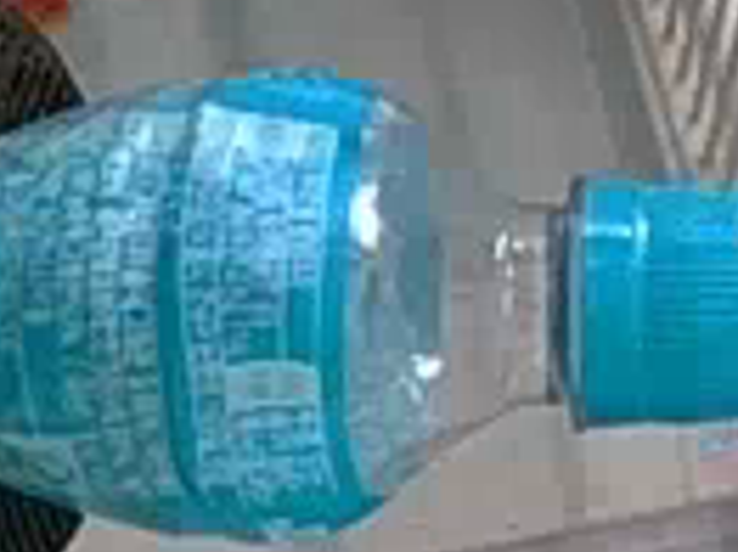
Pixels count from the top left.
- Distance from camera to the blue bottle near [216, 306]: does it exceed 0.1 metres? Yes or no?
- Yes.
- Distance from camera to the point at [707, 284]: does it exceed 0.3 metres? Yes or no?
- No.
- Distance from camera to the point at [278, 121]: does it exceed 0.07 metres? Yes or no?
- Yes.
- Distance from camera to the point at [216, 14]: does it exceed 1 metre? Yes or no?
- No.
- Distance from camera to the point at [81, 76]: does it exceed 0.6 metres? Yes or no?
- No.
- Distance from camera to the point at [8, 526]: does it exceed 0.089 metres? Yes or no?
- Yes.
